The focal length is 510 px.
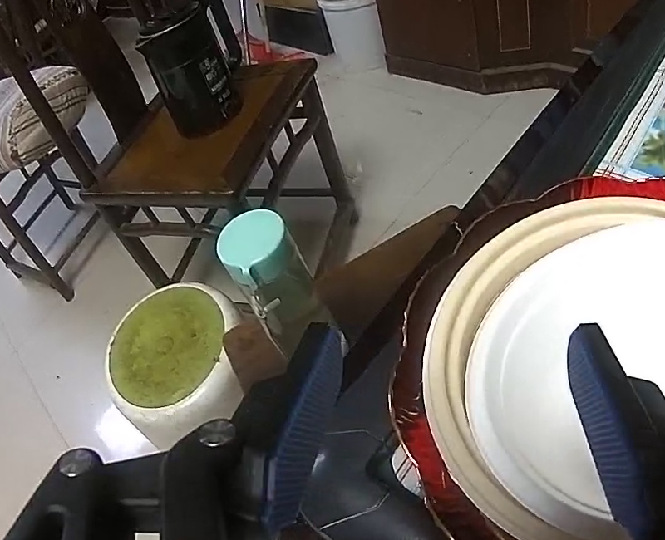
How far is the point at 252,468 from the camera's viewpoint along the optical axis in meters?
0.081

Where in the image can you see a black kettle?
[194, 77]

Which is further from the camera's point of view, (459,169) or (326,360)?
(459,169)

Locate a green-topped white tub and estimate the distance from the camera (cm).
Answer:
(169,370), 76.2 cm

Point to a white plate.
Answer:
[651, 370]

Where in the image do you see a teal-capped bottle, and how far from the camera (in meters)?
(261, 268), 0.416 meters

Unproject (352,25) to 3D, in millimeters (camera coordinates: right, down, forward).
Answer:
(43, -903, 1758)

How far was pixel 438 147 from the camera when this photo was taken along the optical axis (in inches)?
57.92

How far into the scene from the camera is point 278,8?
205.5 centimetres

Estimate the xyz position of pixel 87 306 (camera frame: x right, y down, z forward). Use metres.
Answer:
(-0.760, 0.132, 1.451)

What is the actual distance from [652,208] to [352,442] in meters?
0.166

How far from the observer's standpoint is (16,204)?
1.291m

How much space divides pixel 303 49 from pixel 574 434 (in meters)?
2.222

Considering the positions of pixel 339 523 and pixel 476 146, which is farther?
pixel 476 146

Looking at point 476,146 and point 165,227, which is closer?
point 165,227

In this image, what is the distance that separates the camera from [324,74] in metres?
1.939

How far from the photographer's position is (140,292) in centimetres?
142.1

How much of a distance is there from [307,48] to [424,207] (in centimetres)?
115.9

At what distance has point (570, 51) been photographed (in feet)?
4.594

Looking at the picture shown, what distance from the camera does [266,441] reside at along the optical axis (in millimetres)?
86

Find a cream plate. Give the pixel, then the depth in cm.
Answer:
(450, 351), 17.1 cm

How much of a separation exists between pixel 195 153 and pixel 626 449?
927 mm
